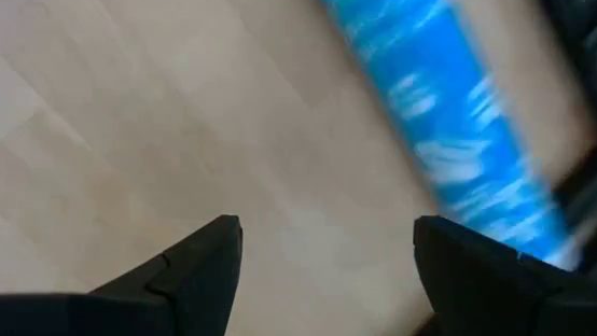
the point at (441, 131) camera distance	7.5 inches
the point at (433, 44) camera distance	6.7 inches
the point at (16, 8) camera distance	6.0 inches
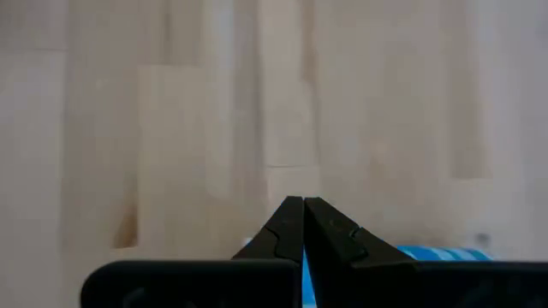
the point at (84, 123) camera distance	7.3 inches
the point at (116, 62) camera distance	7.8 inches
the point at (269, 138) camera distance	9.1 inches
